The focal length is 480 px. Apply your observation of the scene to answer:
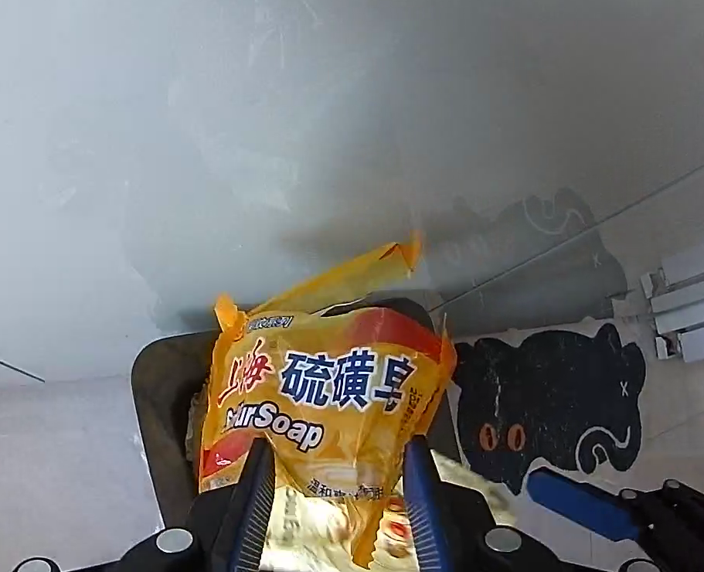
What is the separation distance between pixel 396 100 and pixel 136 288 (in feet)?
0.58

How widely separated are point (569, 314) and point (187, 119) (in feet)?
2.52

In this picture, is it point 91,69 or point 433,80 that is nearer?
point 91,69

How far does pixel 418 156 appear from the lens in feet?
0.50

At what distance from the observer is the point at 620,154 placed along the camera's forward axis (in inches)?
6.44

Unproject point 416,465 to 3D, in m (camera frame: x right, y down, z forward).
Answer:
(0.016, 0.043, 0.108)

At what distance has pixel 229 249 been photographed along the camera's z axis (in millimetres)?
207

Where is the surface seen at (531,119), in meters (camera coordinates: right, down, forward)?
(0.056, -0.054, 0.137)

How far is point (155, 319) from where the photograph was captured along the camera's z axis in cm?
30.0

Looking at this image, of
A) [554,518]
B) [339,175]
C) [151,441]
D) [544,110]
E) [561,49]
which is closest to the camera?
[561,49]

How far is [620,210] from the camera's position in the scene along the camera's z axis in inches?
9.21

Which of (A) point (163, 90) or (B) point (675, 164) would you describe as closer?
(A) point (163, 90)

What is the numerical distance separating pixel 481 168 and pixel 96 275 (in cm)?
17.5

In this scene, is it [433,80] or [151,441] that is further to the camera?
[151,441]

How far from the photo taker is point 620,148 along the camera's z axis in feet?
0.53

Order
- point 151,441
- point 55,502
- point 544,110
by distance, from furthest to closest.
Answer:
point 55,502
point 151,441
point 544,110

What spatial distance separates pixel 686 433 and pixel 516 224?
1124 millimetres

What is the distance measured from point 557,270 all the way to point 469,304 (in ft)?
0.39

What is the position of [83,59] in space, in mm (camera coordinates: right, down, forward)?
(-56, -49, 80)

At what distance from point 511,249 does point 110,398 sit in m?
0.53

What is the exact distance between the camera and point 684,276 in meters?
0.89

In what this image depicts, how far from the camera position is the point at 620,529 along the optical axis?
15.4 centimetres

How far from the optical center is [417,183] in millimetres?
174
